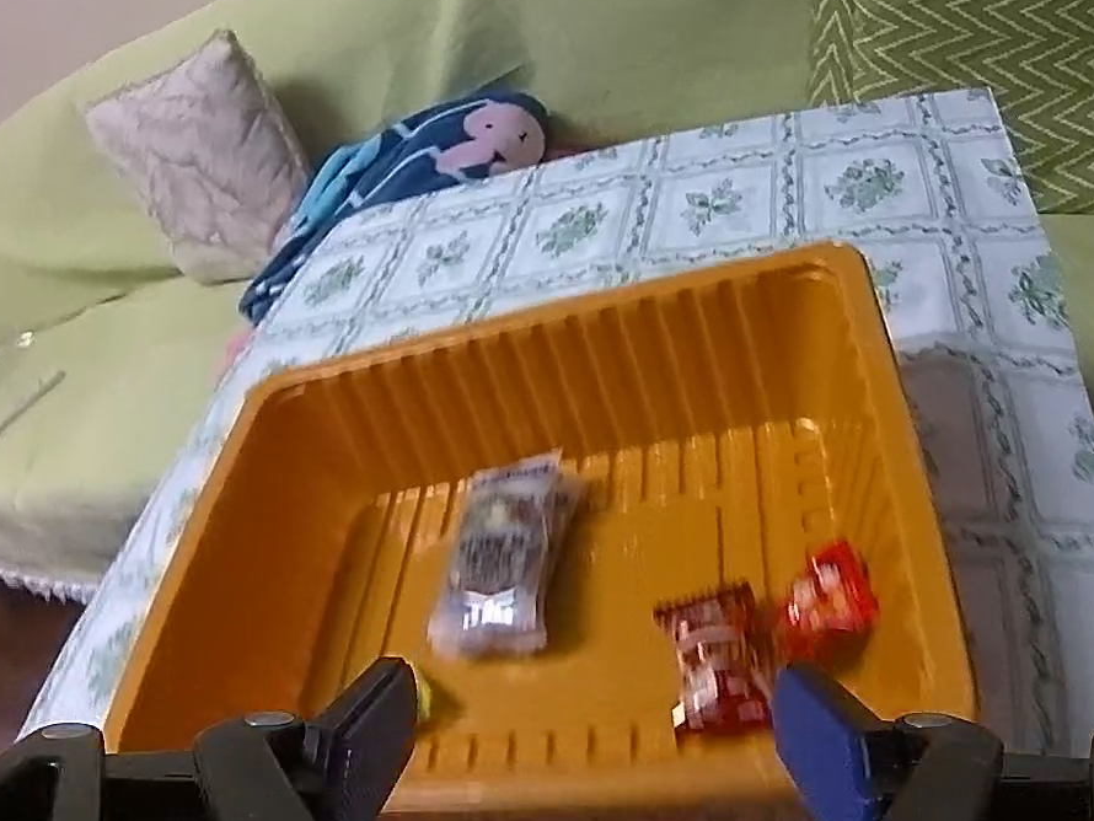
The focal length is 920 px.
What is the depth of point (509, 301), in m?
0.507
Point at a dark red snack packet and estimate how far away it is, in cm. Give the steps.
Location: (826, 604)
Edge pixels: (775, 634), (867, 574)
Size in the image = √((867 − 775)² + (634 − 574)²) = 110 px
True size ≈ 3.4 cm
Distance from the camera = focal length × true size ÷ size in the image = 920 × 3.4 ÷ 110 = 28.4 cm
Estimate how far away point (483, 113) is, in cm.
115.4
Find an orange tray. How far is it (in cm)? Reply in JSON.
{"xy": [730, 414], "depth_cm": 37.2}
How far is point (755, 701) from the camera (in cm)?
27.3
